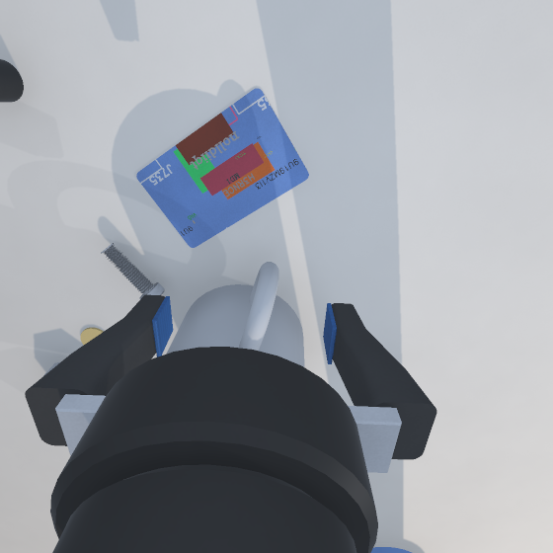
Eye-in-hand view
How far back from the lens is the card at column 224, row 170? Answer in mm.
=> 205
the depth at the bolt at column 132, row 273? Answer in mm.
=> 225
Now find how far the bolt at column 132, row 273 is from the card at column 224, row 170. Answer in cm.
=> 8.6
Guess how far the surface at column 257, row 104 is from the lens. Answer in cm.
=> 18.9
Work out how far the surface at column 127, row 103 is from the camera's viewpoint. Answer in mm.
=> 192
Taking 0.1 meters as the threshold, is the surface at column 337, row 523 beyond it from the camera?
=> No
